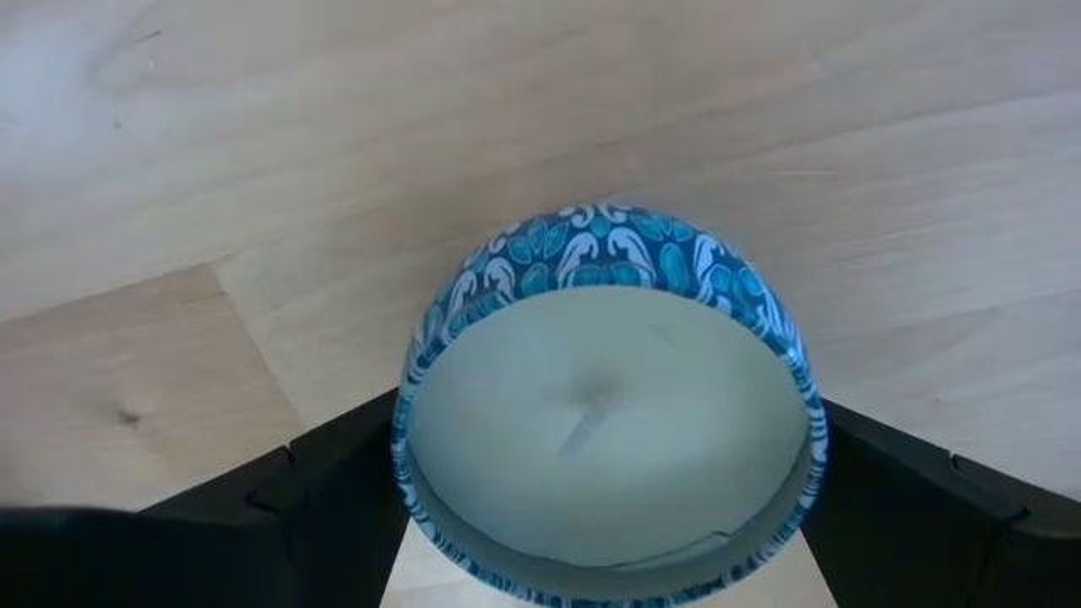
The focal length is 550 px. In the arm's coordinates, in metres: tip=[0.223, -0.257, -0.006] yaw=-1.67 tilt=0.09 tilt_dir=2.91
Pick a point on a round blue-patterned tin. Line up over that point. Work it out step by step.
Round blue-patterned tin: pixel (607, 406)
Where the gripper would land: (596, 404)
Offset right in the picture ≈ 0.000 m
Offset up in the picture ≈ 0.015 m
Picture right, in the arm's axes = (cos(yaw), sin(yaw)) = (cos(-1.67), sin(-1.67)) = (-0.099, -0.995)
Picture up, in the arm's axes = (-sin(yaw), cos(yaw)) = (0.995, -0.099)
Move = offset right * picture right + offset up * picture up = 0.000 * (-0.099, -0.995) + 0.015 * (0.995, -0.099) = (0.015, -0.001) m
Goal = tip + move = (0.223, -0.257) + (0.015, -0.001) = (0.238, -0.258) m
Length of the move = sqrt(0.015^2 + (-0.001)^2) = 0.015 m
Lined up already (within 0.02 m)? 0.015 < 0.02, so yes
